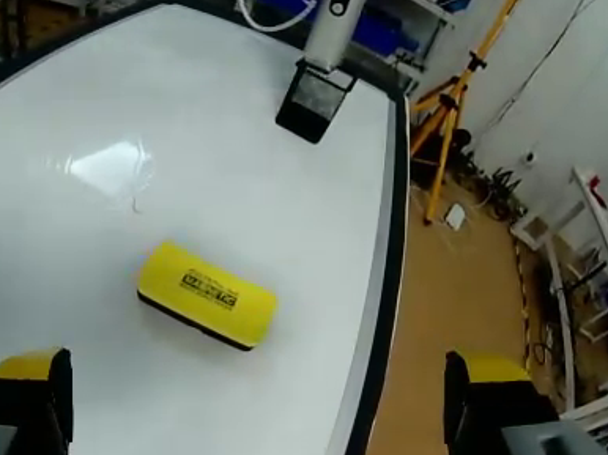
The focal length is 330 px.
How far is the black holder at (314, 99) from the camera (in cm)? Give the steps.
Real size ≈ 7.4 cm
Opposite edges: (287, 93), (337, 114)
Size in pixels = √((337 - 287)² + (114 - 93)²) = 54 px
Distance = focal length × real size / size in pixels = 330 × 7.4 / 54 = 45.2 cm
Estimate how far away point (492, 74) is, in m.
1.793
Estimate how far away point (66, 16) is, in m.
2.089
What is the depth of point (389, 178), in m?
0.467
